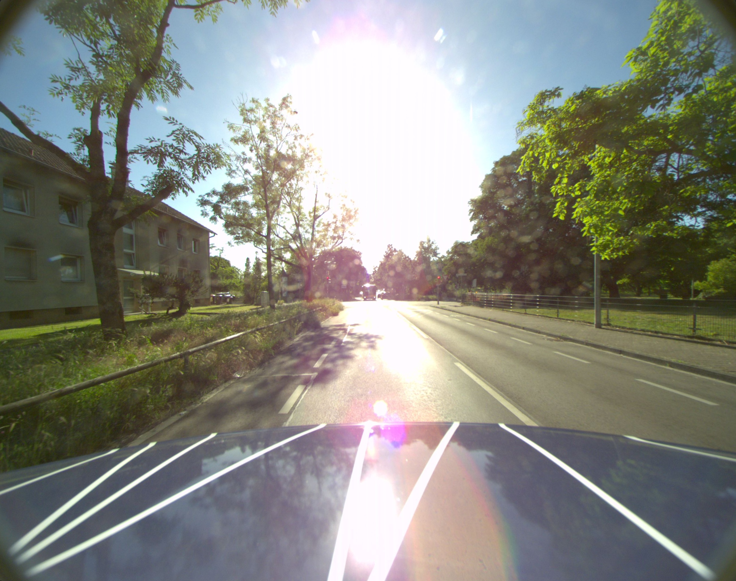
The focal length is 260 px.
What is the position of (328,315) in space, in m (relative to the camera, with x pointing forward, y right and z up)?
(16.42, -2.59, -1.42)

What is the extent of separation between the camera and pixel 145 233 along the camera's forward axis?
588 cm

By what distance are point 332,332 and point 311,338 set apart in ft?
4.28

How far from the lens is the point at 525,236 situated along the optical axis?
25398 millimetres

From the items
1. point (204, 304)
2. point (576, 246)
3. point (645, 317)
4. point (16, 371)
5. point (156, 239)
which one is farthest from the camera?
point (204, 304)

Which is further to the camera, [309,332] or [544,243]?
[544,243]

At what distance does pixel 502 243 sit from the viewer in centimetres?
2298

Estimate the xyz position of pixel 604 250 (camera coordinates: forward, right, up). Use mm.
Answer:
(8746, 7950, 1462)

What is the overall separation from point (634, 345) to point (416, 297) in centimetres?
4586

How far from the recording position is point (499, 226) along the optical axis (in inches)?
1213

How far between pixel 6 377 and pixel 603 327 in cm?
1551

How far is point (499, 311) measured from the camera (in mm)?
17886

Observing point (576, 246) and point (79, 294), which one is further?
point (576, 246)

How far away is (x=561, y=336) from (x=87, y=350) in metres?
12.5

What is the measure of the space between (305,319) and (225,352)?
559 cm

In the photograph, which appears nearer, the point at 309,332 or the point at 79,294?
the point at 309,332

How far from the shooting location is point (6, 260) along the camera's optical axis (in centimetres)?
1049

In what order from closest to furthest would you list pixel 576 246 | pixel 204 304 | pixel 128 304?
1. pixel 128 304
2. pixel 576 246
3. pixel 204 304

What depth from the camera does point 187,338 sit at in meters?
6.89

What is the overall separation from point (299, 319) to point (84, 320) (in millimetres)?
11883

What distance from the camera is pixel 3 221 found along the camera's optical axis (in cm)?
1026

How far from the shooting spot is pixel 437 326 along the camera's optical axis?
12296 mm

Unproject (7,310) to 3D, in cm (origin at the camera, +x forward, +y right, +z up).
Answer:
(1035, -1449, -69)
